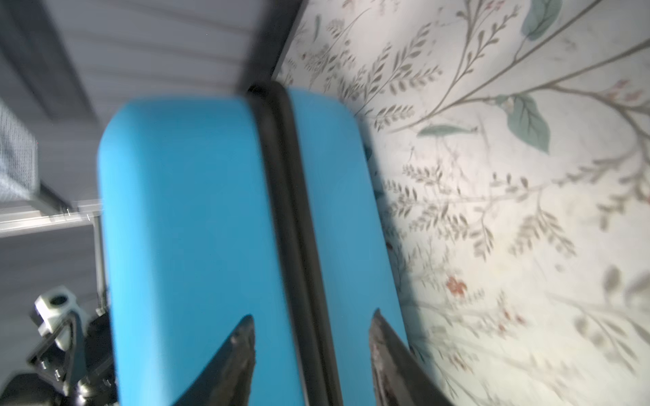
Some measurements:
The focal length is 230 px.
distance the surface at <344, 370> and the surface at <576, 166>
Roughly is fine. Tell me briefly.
Somewhere around 17 cm.
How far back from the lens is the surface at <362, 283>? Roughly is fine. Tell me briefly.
The depth is 18 cm.
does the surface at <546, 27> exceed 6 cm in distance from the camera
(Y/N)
Y
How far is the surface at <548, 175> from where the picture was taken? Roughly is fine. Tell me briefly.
Approximately 13 cm.
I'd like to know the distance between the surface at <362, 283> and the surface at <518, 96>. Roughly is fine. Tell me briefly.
Roughly 15 cm in a straight line.
